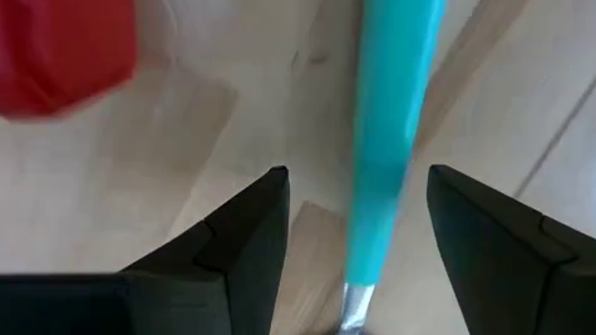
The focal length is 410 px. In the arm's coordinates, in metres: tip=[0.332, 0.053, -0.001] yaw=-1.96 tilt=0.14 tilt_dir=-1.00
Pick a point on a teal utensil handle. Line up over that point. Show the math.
Teal utensil handle: pixel (400, 84)
Spot straight below the gripper: (368, 189)
Gap right in the image ≈ 0.007 m
Gap up in the image ≈ 0.028 m
Image right, in the arm's axes = (cos(yaw), sin(yaw)) = (cos(-1.96), sin(-1.96)) = (-0.379, -0.925)
Image up, in the arm's axes = (-sin(yaw), cos(yaw)) = (0.925, -0.379)
Move = gap right × image right + gap up × image up = 0.007 × (-0.379, -0.925) + 0.028 × (0.925, -0.379) = (0.023, -0.017) m
Target = tip + move = (0.332, 0.053) + (0.023, -0.017) = (0.355, 0.036) m
Length of the move = √(0.023² + (-0.017)²) = 0.029 m
Lined up already (within 0.02 m)? 0.029 ≥ 0.02, so no
